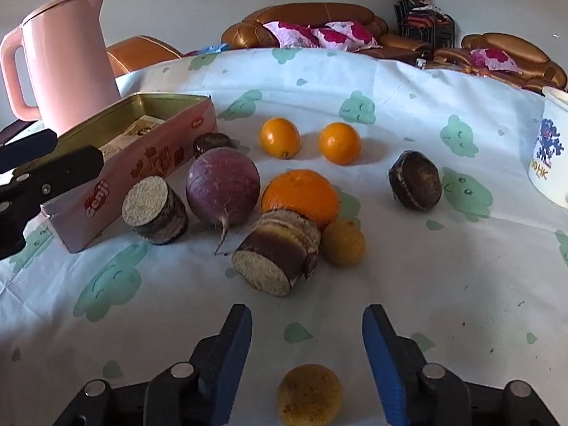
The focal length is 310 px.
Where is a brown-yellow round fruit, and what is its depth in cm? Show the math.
Location: (341, 242)
Opposite edges: (342, 220), (342, 267)
Size in the image = 267 - 220 = 47 px
Real size ≈ 2.6 cm
Distance from the camera = focal length * real size / size in the image = 310 * 2.6 / 47 = 17.1 cm
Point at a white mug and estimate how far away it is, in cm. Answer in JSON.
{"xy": [558, 163], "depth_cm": 20.1}
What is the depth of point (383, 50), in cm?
255.2
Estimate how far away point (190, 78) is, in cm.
39.2
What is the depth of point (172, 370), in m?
0.07
